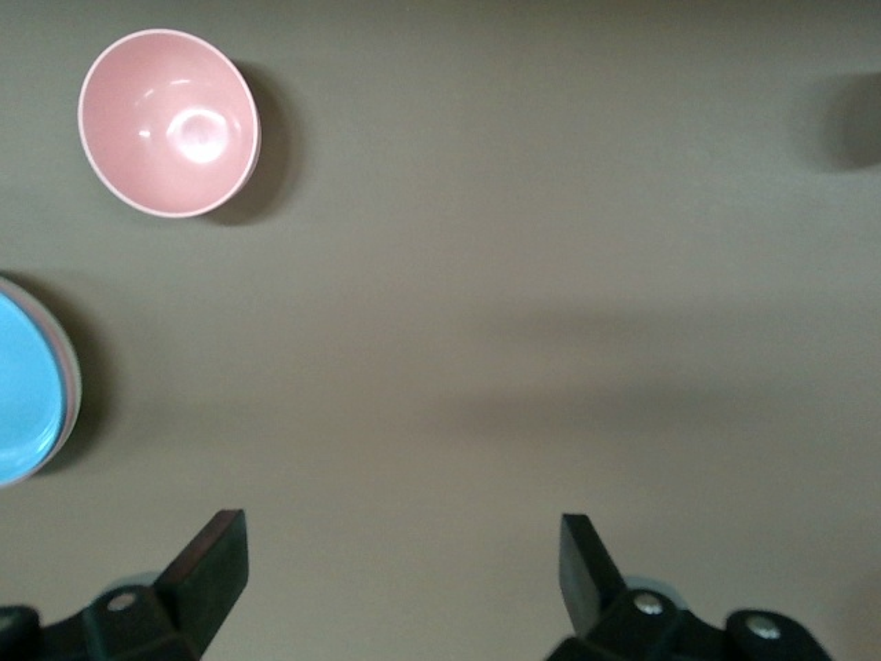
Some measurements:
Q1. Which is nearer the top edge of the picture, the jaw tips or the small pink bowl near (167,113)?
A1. the small pink bowl near (167,113)

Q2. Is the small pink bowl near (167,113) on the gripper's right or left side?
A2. left

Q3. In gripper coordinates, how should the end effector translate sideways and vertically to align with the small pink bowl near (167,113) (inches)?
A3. 8.5 to the left, 8.2 up

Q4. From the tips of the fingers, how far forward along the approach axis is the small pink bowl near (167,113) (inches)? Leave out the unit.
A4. 11.9

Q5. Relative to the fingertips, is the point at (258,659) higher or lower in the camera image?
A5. lower

